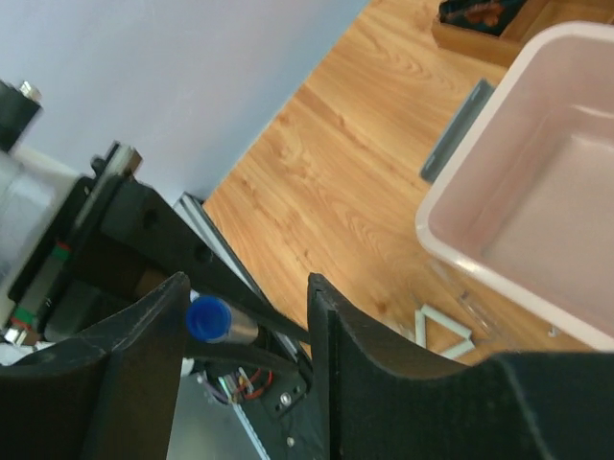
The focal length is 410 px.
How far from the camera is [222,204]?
69.0 centimetres

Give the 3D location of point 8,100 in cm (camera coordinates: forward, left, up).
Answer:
(8.9, 7.0, 3.0)

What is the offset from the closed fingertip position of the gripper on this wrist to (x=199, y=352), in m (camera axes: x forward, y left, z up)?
(0.020, 0.024, -0.032)

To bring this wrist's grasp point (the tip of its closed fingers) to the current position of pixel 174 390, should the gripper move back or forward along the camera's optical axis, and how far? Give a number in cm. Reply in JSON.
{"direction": "back", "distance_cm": 3.3}

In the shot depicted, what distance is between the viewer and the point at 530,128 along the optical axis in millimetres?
425

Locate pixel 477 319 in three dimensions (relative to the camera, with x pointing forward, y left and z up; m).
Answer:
(0.459, -0.179, -0.095)

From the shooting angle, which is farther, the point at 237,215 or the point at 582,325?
the point at 237,215

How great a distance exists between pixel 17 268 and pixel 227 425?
0.551 meters

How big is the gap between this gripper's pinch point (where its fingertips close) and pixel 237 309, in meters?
0.042

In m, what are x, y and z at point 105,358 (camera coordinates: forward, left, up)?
(0.068, 0.035, -0.022)

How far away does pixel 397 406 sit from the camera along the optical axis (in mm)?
51

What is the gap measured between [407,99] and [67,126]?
0.462 meters

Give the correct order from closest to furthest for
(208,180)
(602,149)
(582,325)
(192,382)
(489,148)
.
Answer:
(582,325) → (489,148) → (602,149) → (192,382) → (208,180)

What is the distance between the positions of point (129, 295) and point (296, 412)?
43.2 centimetres

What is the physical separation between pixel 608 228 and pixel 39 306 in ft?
1.570

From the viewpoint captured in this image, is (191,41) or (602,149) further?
(191,41)

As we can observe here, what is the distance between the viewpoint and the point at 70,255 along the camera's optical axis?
13.4 cm

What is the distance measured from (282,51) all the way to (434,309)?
0.457 meters

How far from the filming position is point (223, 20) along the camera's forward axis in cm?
56.8

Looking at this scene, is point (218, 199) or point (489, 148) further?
point (218, 199)

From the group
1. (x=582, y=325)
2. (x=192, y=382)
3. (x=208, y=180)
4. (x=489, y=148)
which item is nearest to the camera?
(x=582, y=325)

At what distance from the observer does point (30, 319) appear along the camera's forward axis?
12.8 centimetres

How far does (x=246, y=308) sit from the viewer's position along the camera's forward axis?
18.5cm

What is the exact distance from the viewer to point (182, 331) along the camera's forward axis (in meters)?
0.127

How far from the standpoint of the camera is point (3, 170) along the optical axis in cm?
8.5

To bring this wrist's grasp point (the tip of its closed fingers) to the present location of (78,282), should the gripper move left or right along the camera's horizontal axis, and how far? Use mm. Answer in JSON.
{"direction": "left", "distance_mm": 57}
